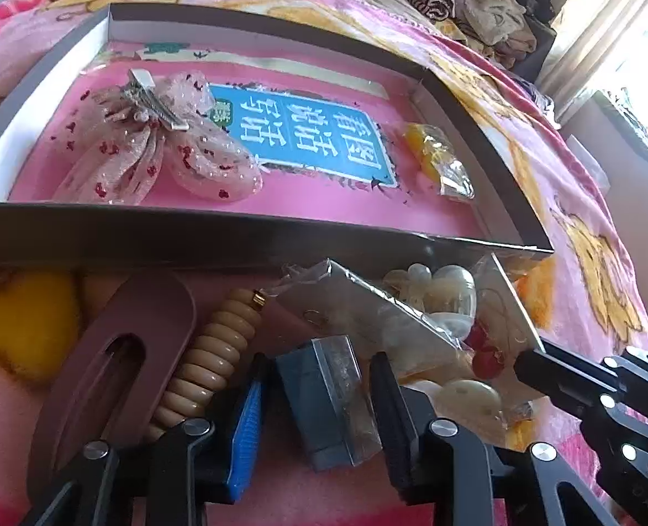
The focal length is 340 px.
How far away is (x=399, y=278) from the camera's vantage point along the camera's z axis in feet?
0.46

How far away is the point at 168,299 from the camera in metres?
0.10

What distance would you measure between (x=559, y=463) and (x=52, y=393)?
0.14 metres

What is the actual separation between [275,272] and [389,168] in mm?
118

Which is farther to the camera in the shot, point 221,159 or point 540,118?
point 540,118

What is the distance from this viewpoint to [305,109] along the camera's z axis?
0.21m

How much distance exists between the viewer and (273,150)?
0.18 m

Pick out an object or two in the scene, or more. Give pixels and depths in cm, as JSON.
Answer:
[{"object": "pink bow clip", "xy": [153, 152], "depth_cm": 12.1}, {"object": "brown hair clip", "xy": [109, 367], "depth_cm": 8.7}, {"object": "small blue-grey case", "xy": [330, 400], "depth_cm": 9.9}, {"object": "beaded hair clip", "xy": [214, 356], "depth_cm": 10.4}]

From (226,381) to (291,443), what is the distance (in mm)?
35

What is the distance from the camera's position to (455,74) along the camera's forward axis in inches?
19.19

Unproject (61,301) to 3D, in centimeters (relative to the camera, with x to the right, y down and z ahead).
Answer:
(-10.0, 1.3, 10.1)

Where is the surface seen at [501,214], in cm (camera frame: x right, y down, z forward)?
(12.5, -3.6, 21.5)

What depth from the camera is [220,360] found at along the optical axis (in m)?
0.10

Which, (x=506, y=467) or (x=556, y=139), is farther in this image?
(x=556, y=139)

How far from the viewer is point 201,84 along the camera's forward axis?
14.6 centimetres

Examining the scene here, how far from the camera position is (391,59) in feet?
0.91

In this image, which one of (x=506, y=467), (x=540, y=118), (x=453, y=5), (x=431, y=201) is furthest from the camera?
(x=453, y=5)
